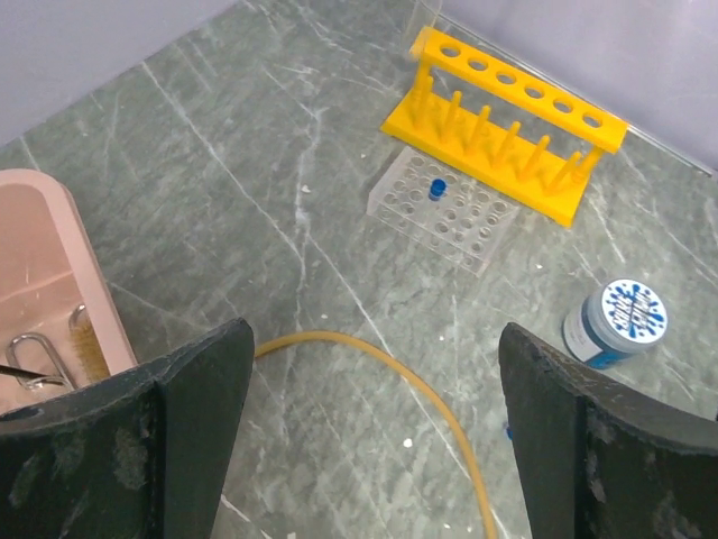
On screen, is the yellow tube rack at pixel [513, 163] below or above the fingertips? Above
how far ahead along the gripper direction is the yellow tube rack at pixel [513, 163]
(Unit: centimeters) 35.3
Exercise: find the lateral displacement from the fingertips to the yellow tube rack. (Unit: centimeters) right by 13.4
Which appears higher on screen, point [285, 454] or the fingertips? The fingertips
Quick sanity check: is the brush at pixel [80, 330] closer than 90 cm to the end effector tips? Yep
